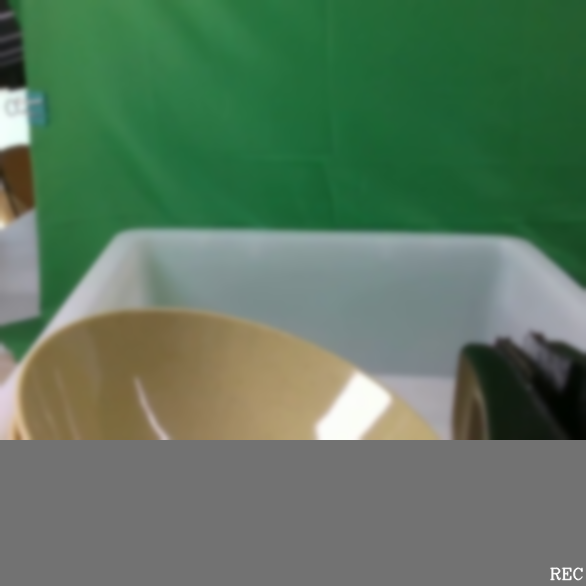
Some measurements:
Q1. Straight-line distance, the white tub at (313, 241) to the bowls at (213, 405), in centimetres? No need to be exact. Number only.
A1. 28

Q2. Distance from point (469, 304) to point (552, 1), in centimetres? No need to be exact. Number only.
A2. 30

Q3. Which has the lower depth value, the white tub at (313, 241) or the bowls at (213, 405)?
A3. bowls

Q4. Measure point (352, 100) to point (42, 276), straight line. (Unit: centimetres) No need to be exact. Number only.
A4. 39

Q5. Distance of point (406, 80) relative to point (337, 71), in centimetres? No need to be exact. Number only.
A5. 7

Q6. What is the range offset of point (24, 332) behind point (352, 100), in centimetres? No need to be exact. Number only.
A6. 10

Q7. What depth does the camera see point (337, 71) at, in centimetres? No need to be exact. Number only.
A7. 63

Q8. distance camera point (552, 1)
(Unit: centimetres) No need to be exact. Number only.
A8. 61

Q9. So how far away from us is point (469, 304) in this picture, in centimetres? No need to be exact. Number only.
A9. 65

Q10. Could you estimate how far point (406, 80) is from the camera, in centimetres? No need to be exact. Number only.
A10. 63

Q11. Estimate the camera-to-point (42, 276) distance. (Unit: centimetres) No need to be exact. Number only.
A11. 71

